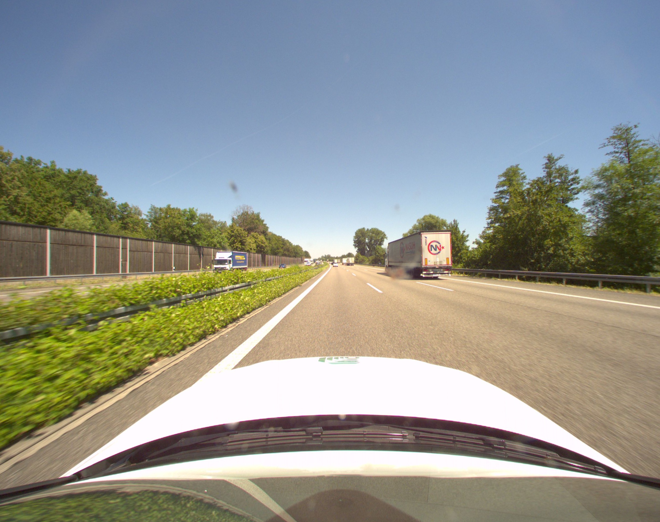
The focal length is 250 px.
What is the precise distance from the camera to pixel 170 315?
5045mm

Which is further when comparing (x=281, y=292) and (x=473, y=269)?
(x=473, y=269)

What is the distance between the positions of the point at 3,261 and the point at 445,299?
29.9m

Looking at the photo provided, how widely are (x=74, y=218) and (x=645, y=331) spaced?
153 feet

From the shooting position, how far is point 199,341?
5.26 metres

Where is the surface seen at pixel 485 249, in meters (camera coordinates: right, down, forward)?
(17.15, -1.20, 27.40)

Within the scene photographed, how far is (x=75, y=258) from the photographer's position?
24069 mm

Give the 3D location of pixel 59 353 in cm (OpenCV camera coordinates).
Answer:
(-300, 101, 286)

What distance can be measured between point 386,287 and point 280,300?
23.5 ft

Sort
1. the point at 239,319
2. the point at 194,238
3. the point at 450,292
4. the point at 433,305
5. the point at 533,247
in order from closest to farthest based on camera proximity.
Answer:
1. the point at 239,319
2. the point at 433,305
3. the point at 450,292
4. the point at 533,247
5. the point at 194,238

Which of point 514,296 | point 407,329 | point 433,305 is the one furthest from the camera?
point 514,296

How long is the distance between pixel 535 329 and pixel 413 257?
1799 centimetres

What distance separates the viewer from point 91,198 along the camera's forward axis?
46.2 meters

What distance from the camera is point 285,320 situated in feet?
22.2

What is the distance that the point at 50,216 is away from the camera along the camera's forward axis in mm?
34810

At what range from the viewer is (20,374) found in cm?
266

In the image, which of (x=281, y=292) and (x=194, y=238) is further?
(x=194, y=238)

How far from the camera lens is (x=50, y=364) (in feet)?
9.62

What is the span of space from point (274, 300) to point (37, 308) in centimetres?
753

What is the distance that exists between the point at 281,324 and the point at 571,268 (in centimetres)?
2201

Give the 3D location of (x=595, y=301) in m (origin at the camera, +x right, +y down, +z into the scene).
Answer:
(9.46, 1.42, 8.76)

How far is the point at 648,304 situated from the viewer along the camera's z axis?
7.98 meters

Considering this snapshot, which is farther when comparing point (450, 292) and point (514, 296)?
point (450, 292)
